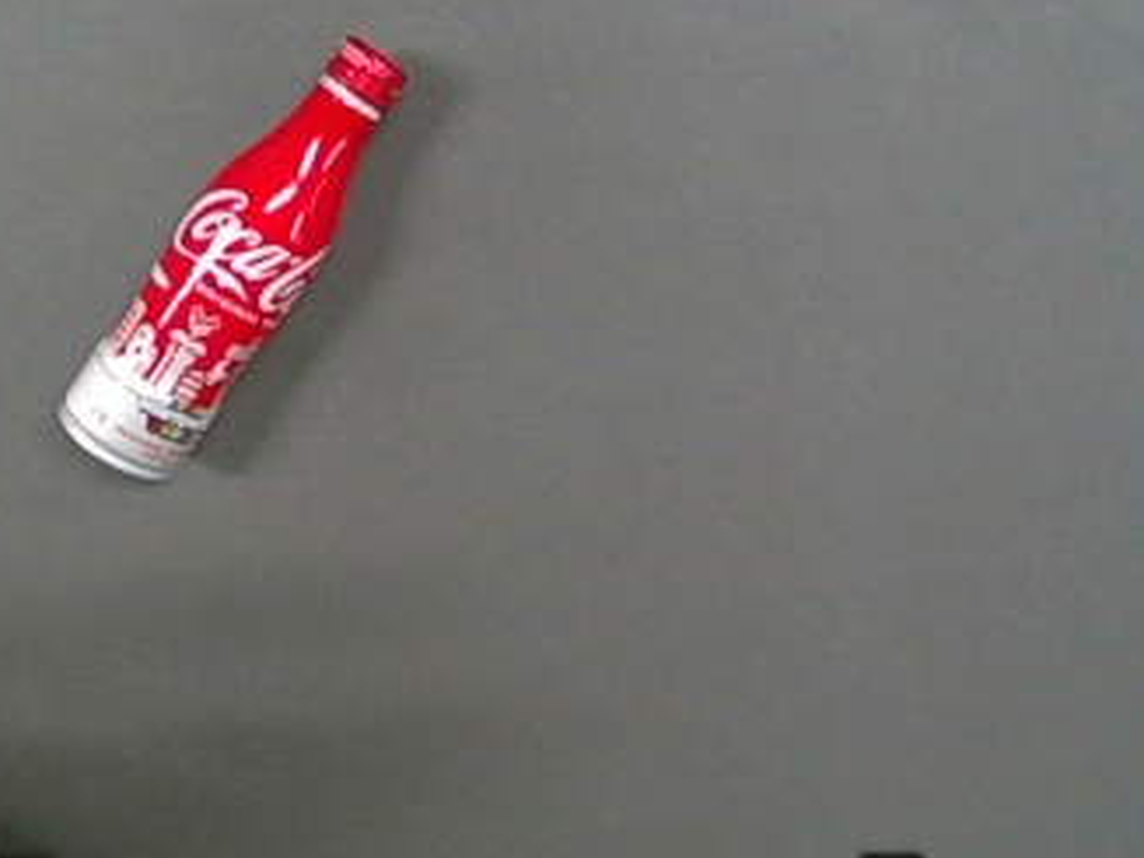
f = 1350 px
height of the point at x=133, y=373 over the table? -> approximately 1.8in
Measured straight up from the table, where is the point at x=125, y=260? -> approximately 0.0in
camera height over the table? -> approximately 21.8in
